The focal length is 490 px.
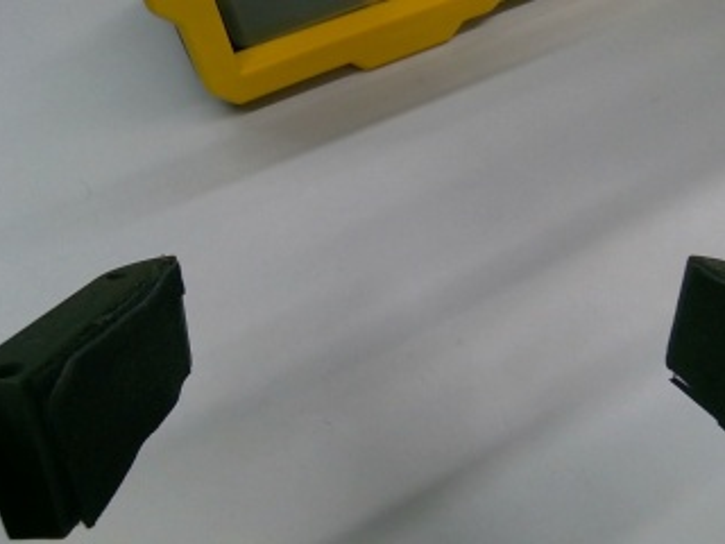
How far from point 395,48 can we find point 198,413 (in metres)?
0.193

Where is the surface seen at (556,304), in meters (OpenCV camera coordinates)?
(0.071, 0.012, 0.175)

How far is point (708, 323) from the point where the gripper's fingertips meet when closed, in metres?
0.052

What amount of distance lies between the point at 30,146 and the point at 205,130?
0.085 m

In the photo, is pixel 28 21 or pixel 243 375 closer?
pixel 243 375

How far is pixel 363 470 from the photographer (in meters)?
0.153

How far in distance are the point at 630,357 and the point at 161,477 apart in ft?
0.520

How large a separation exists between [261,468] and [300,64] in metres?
0.176

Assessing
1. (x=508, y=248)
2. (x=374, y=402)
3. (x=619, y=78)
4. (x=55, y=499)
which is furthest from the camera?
(x=619, y=78)

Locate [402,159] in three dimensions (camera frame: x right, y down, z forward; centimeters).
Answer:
(1.8, -5.0, 21.9)

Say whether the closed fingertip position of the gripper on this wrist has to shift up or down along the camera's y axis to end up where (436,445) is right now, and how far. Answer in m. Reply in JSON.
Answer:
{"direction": "down", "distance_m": 0.053}

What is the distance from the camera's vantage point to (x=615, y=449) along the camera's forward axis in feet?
0.482

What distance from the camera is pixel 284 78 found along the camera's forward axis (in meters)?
0.233

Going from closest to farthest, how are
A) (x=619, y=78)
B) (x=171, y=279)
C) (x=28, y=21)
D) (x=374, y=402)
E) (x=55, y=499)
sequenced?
(x=55, y=499)
(x=171, y=279)
(x=374, y=402)
(x=619, y=78)
(x=28, y=21)

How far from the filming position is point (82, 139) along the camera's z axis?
0.807 feet

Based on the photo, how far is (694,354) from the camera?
8.2 cm

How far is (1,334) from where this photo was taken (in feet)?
0.629

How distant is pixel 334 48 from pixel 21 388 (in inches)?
8.37

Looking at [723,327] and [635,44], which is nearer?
[723,327]

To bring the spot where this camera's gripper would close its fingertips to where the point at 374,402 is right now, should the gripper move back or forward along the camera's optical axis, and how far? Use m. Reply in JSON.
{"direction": "forward", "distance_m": 0.052}

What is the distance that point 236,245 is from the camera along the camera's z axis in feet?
0.665

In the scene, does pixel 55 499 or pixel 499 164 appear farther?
pixel 499 164

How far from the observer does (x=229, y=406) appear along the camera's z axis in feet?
0.550

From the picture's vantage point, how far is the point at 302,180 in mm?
218

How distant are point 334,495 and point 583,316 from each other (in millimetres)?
104

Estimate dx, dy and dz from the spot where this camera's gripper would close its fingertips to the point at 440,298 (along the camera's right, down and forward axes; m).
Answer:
(0.012, 0.008, 0.070)

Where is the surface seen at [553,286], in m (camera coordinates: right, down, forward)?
(0.071, 0.005, 0.178)
